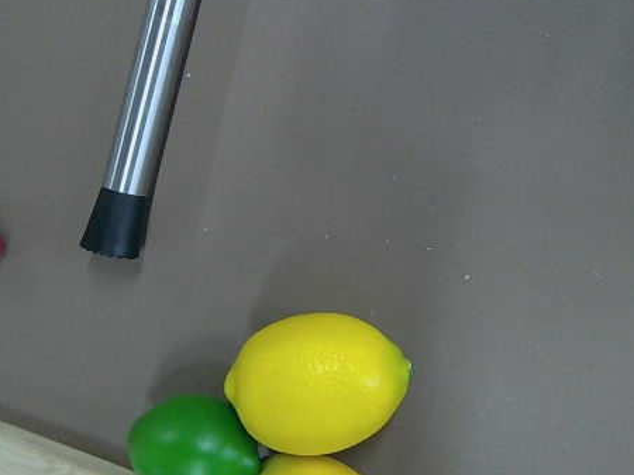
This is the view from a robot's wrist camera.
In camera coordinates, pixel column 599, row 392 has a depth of 33.8cm.
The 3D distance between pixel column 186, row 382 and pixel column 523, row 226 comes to 20.5cm.
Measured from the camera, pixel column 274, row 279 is 36.3cm away.
